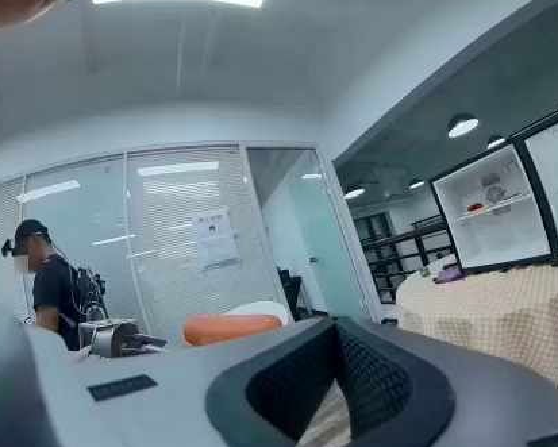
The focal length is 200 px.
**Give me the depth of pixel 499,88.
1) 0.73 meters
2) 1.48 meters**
2

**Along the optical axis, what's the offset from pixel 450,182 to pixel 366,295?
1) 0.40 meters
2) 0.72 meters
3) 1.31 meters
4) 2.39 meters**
3

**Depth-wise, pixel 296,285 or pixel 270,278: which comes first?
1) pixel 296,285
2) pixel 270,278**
2

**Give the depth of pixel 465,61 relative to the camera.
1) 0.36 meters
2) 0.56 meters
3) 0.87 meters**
3

